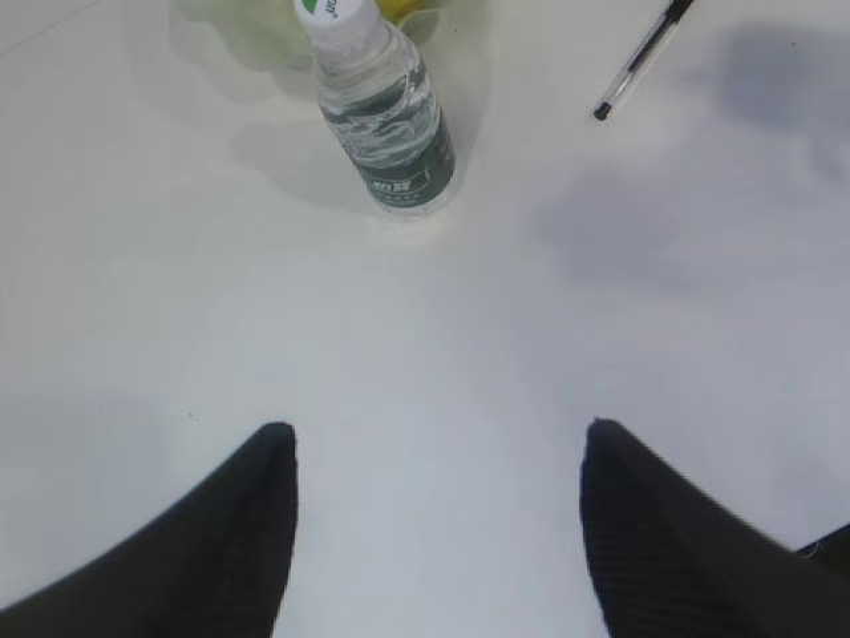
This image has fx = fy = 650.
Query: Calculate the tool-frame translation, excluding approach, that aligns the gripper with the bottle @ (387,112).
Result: 0.9 in left / 1.7 in up
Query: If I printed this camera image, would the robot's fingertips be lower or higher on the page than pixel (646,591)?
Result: higher
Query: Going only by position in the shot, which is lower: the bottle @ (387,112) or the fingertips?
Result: the fingertips
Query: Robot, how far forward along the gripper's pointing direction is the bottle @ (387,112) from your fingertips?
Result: ~8.8 in
